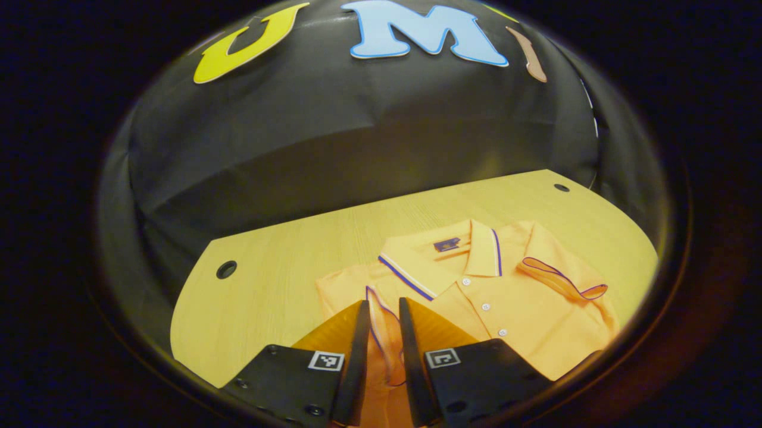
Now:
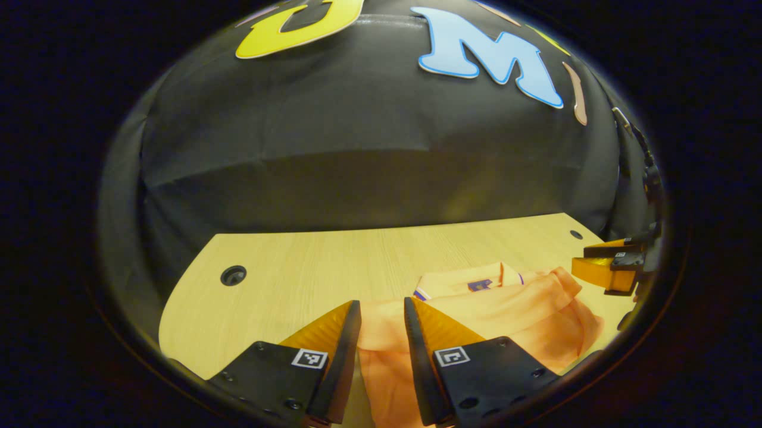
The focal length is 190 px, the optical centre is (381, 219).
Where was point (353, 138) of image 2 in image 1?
[306, 129]
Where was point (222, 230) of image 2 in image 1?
[215, 236]
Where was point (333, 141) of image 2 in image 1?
[289, 136]
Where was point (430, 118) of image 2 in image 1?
[370, 97]
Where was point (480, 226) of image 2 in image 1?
[451, 190]
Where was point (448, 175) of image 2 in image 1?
[402, 145]
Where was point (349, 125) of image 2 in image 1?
[299, 119]
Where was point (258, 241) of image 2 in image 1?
[246, 237]
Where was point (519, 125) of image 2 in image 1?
[466, 86]
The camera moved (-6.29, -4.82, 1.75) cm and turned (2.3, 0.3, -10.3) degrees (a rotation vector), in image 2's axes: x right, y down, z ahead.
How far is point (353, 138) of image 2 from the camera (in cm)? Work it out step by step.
Same point in image 1: (306, 129)
Lens distortion: too large to triangulate
Depth by eye ≈ 29.9 cm
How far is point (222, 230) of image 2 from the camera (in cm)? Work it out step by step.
Same point in image 1: (215, 236)
Lens distortion: too large to triangulate
Depth by eye ≈ 37.6 cm
